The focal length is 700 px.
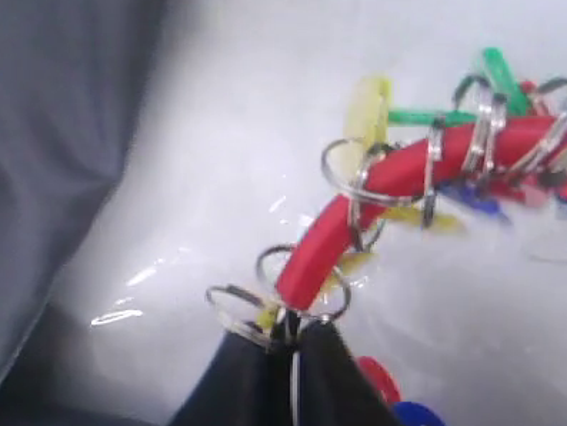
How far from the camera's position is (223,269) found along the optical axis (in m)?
0.20

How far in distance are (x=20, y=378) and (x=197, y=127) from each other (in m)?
0.09

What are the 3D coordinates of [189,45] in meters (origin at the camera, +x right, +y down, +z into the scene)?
(-0.027, -0.048, 0.197)

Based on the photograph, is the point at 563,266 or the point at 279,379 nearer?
the point at 279,379

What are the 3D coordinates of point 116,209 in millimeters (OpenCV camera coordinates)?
(-49, -1, 207)

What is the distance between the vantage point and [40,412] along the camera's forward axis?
20.2 cm

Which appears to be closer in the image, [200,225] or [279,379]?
[279,379]

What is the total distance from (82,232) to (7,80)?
4.4 cm

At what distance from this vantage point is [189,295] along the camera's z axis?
20.6 centimetres

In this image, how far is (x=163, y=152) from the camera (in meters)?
0.20

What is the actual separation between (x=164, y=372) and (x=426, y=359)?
0.247ft

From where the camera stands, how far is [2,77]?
0.592ft

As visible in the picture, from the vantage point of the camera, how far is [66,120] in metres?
0.18

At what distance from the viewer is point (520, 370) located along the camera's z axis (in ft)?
0.63

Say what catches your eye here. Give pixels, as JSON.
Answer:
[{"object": "key tags", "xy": [489, 160]}]

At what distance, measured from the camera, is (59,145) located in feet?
0.59
